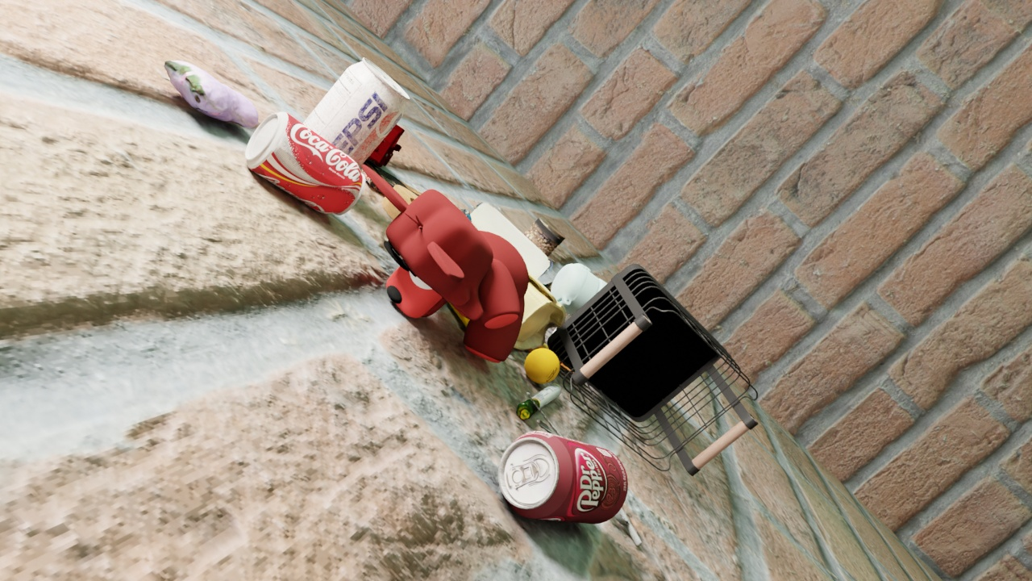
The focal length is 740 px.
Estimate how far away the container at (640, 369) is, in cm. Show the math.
Opposite edges: (582, 305), (721, 451)
Actual span ≈ 25.3 cm
Apparent span = √((721 − 582)² + (451 − 305)²) = 202 px
Depth = focal length × actual span / apparent span = 740 × 25.3 / 202 = 92.7 cm
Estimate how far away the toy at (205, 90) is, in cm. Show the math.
Opposite edges: (164, 65), (259, 124)
Actual span ≈ 11.0 cm
Apparent span = √((259 − 164)² + (124 − 65)²) = 112 px
Depth = focal length × actual span / apparent span = 740 × 11.0 / 112 = 72.7 cm
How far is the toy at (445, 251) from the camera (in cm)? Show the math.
Opposite edges: (364, 165), (504, 360)
Actual span ≈ 23.2 cm
Apparent span = √((504 − 364)² + (360 − 165)²) = 240 px
Depth = focal length × actual span / apparent span = 740 × 23.2 / 240 = 71.5 cm
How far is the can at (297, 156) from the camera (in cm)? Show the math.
Opposite edges: (254, 131), (359, 196)
Actual span ≈ 12.2 cm
Apparent span = √((359 − 254)² + (196 − 131)²) = 123 px
Depth = focal length × actual span / apparent span = 740 × 12.2 / 123 = 73.4 cm
